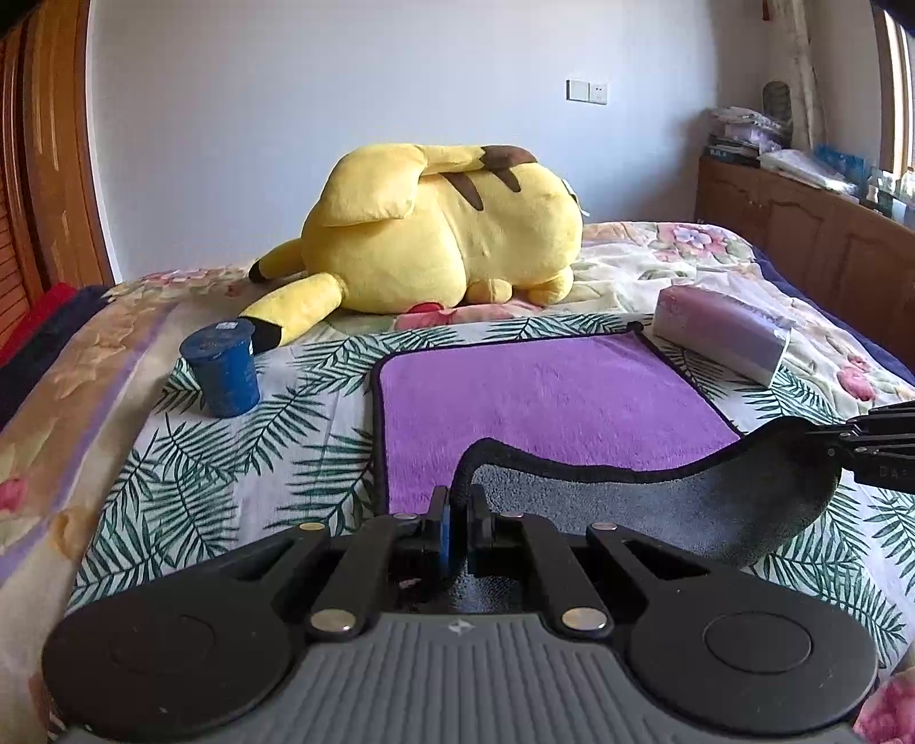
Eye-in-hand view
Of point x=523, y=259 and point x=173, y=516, point x=523, y=259 is higher.
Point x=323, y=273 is 2.0 inches above the bed.
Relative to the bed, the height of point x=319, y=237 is 3.5 inches.
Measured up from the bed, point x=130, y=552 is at 0.0 inches.
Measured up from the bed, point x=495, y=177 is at 5.8 inches.
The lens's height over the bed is 7.8 inches.
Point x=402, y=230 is 3.5 inches above the bed.
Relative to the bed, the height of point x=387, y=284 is 1.2 inches.
